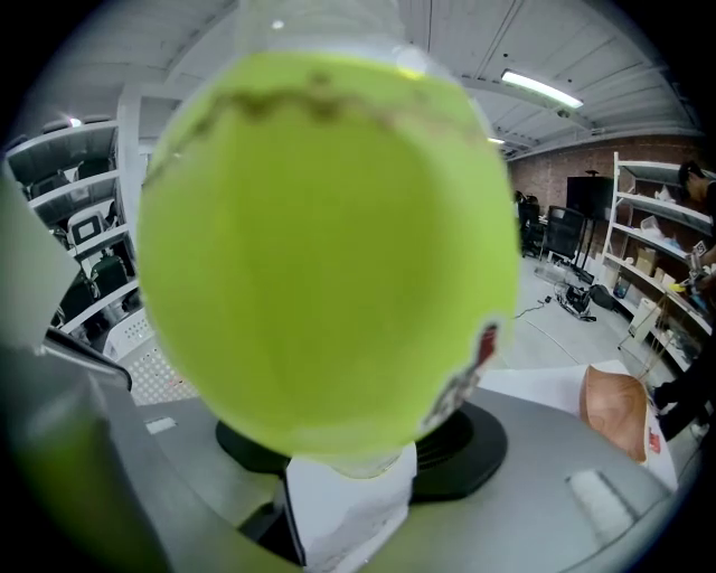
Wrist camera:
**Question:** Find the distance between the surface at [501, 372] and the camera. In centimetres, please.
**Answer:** roughly 29.8 centimetres

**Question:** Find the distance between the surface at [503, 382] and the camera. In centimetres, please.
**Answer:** roughly 27.7 centimetres

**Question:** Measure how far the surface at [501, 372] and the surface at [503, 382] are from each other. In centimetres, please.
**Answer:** roughly 2.7 centimetres

